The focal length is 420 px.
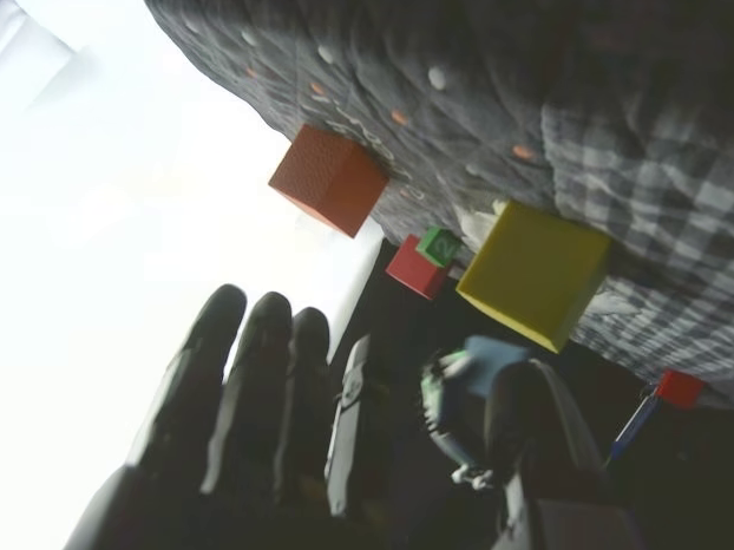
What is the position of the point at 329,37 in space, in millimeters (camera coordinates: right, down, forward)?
(-16, -105, 186)

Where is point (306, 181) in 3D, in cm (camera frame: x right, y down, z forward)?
(-4.6, -7.1, 32.1)

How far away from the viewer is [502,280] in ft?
0.74

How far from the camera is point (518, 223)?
229mm

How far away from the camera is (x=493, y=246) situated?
0.23 metres

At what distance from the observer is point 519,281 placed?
223 mm

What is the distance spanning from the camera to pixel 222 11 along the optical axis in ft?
0.76

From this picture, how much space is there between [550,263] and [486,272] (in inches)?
1.35

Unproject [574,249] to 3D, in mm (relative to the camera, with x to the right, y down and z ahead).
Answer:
(110, -14, 215)

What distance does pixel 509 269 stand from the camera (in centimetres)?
22.6

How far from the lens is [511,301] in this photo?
0.730ft

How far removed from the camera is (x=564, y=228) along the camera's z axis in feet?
0.72

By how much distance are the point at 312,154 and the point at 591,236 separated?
20.8 centimetres

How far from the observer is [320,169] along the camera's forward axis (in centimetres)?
31.9
